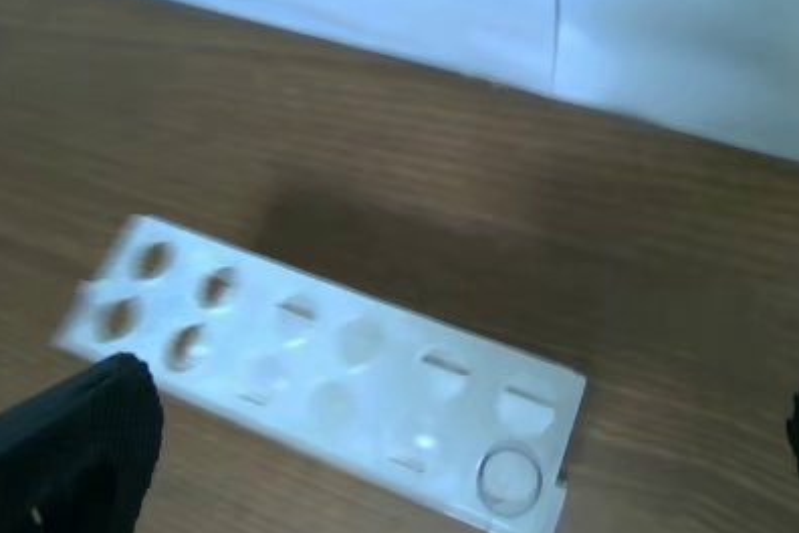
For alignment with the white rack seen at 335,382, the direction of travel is left.
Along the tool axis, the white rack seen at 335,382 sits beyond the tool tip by 9 centimeters.
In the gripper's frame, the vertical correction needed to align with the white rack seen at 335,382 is 8 centimeters down.
